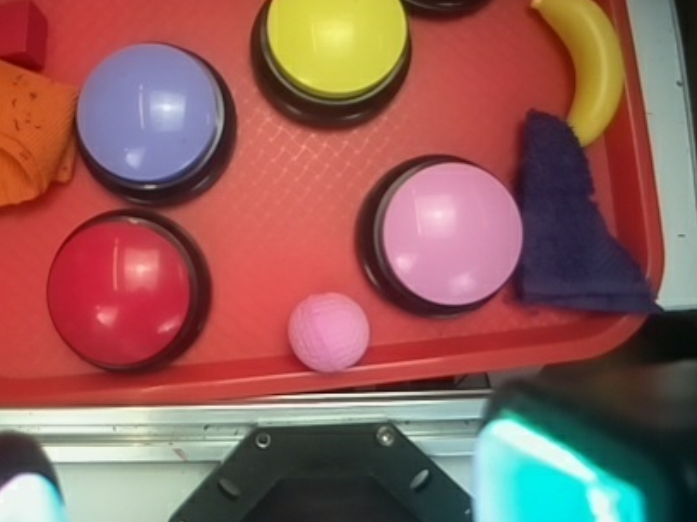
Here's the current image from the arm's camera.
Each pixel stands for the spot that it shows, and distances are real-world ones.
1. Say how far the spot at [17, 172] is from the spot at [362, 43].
18.6 cm
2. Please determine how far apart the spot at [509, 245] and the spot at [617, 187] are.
9.1 cm
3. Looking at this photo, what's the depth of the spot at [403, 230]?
28.3 cm
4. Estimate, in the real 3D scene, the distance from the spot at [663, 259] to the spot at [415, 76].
17.1 cm
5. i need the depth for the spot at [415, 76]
32.4 cm
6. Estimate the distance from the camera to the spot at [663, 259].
32.6 cm
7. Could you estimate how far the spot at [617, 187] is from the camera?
33.4 cm
